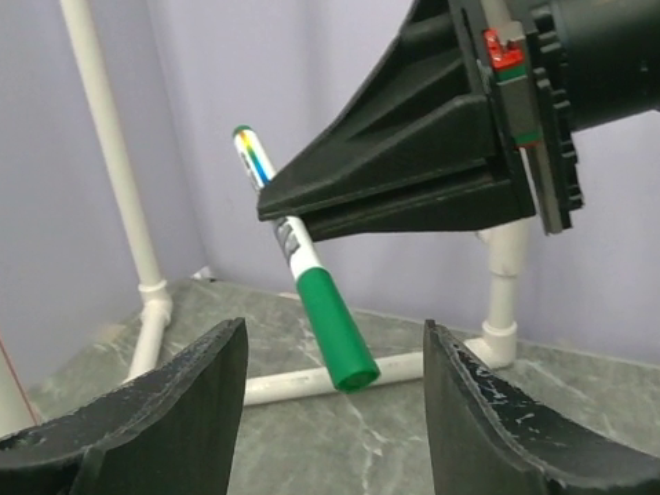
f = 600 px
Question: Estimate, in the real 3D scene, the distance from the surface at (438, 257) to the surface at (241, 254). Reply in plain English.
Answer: My estimate is 292 millimetres.

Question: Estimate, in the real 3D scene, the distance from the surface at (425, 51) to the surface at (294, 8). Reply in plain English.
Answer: My estimate is 475 millimetres.

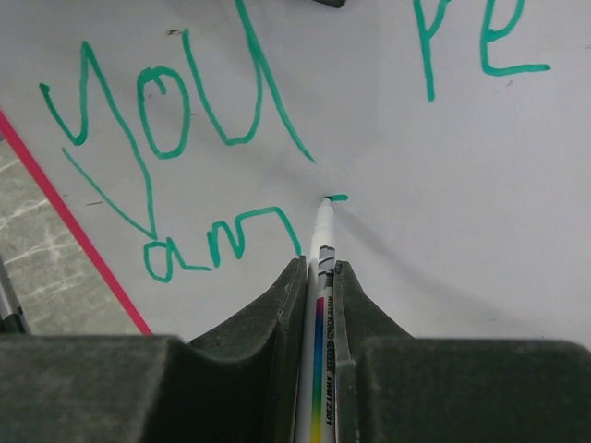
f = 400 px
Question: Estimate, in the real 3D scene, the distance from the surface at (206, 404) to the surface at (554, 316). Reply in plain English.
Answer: My estimate is 235 millimetres.

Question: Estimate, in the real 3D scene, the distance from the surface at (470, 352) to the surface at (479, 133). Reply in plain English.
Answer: My estimate is 156 millimetres.

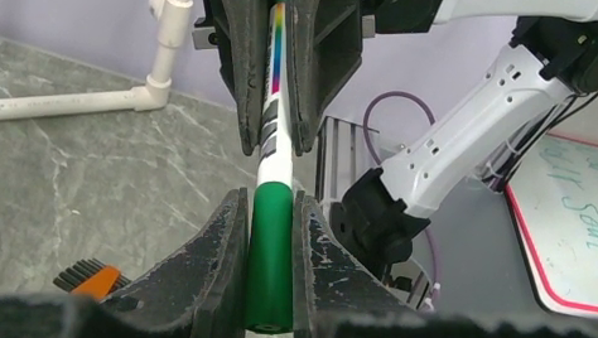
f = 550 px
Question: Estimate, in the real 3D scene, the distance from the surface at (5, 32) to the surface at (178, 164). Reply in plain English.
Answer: My estimate is 374 millimetres.

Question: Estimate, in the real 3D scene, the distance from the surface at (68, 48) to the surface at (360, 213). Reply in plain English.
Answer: My estimate is 545 millimetres.

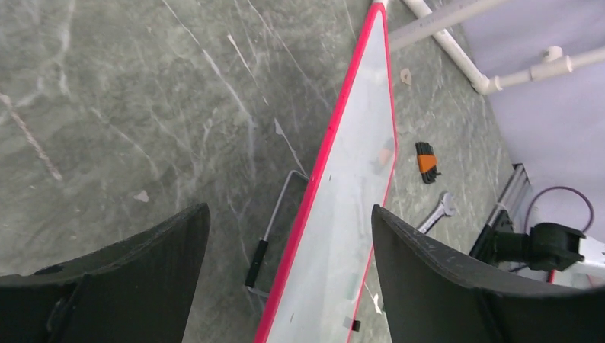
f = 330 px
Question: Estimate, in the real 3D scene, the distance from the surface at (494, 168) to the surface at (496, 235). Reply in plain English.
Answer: My estimate is 168 millimetres.

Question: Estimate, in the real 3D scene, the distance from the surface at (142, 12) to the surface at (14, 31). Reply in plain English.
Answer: My estimate is 107 millimetres.

